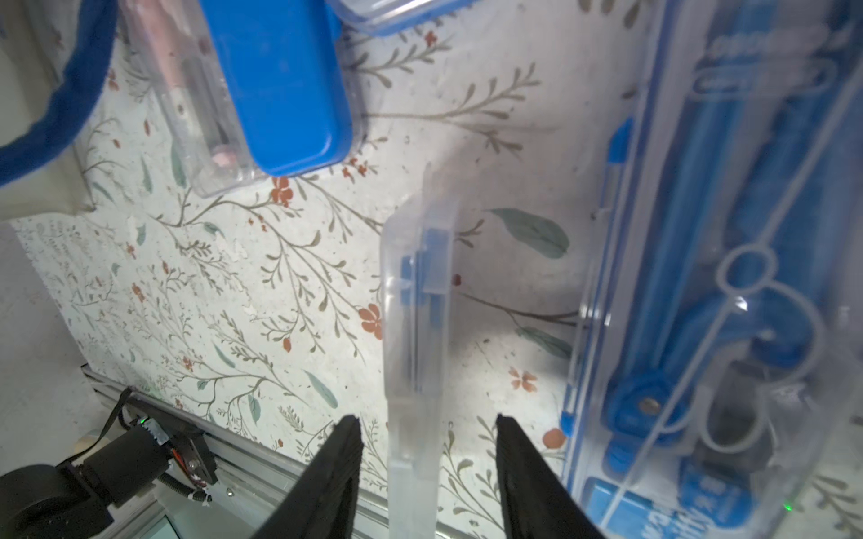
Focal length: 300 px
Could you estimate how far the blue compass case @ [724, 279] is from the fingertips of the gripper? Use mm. 86
